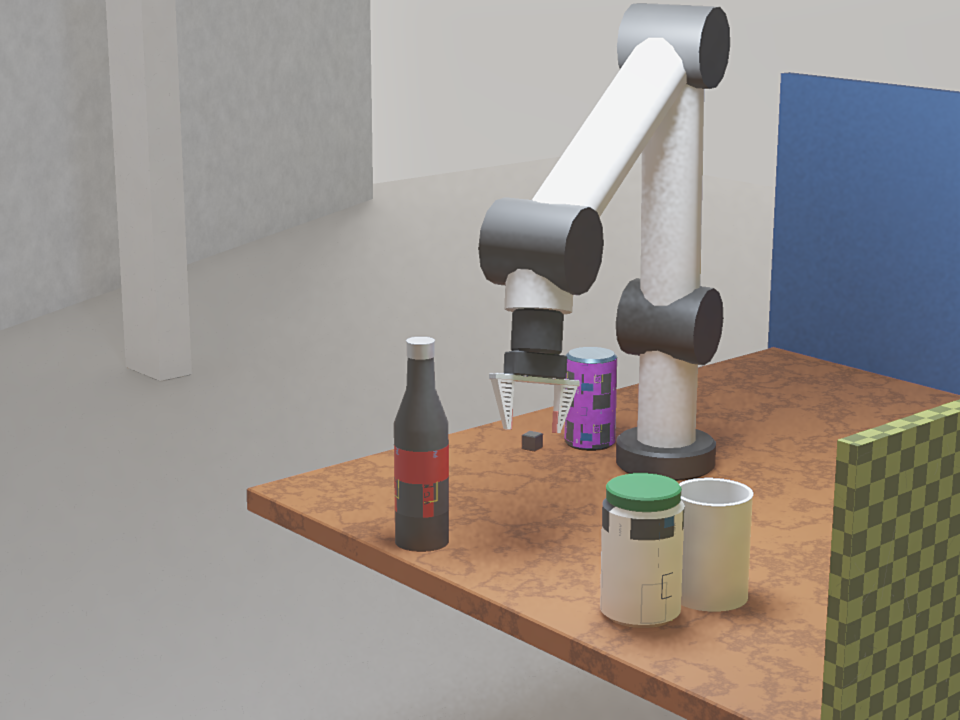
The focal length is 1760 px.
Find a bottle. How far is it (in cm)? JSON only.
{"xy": [421, 456], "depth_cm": 189.5}
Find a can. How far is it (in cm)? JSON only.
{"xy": [592, 399], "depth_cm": 223.2}
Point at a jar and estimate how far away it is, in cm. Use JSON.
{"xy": [642, 550], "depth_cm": 170.7}
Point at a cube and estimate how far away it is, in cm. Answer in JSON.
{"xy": [532, 441], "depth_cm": 224.8}
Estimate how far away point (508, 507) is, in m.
2.058
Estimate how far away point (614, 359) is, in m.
2.235
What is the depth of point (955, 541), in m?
1.520
